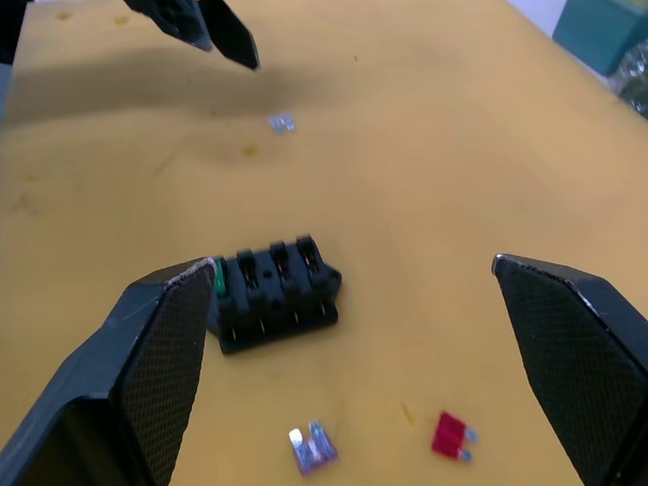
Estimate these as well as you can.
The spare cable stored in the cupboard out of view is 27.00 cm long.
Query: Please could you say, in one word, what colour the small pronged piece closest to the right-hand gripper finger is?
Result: Red
Query: Which has the lower depth value, the point at [311, 280] or the point at [555, 29]?
Result: The point at [311, 280] is closer to the camera.
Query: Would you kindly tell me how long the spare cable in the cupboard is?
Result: 27.00 cm
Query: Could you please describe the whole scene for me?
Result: A black slotted block sits on a yellowish-tan surface, with a few small two-pronged pieces that look like fuses scattered around it in purple, red and a pale clear colour. Two dark gripper fingers reach in from the left and right, and another dark tool tip is visible at the top left. A teal object and something clear and shiny are partly in view at the top right.
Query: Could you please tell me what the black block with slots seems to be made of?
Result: It seems to be made of plastic.
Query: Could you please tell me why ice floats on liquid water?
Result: Ice floats because it is less dense than liquid water.
